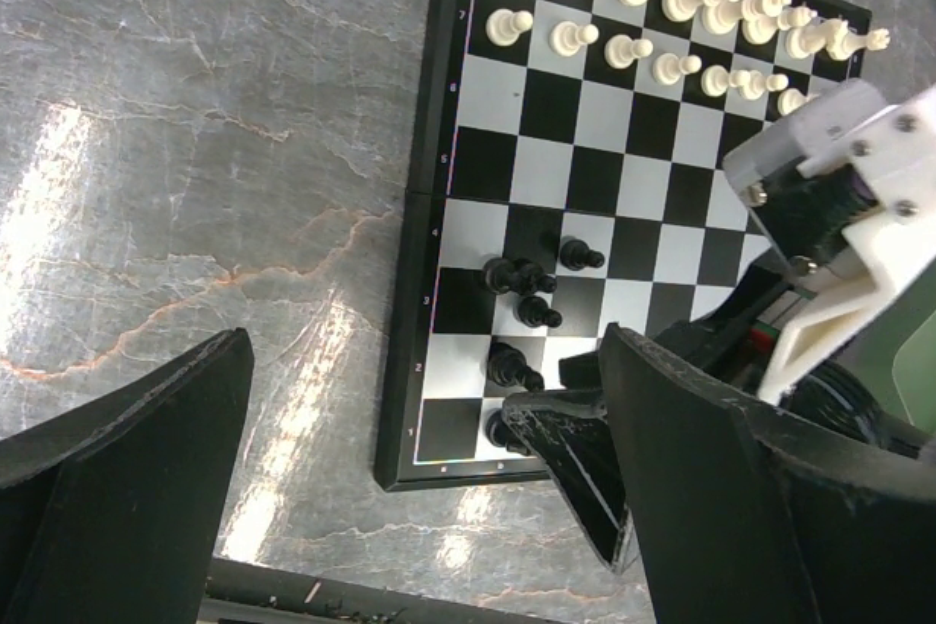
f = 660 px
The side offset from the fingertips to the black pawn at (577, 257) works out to 7.4 cm right.
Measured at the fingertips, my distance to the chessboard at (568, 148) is 20.0 cm.
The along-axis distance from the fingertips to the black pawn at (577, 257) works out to 12.8 cm.
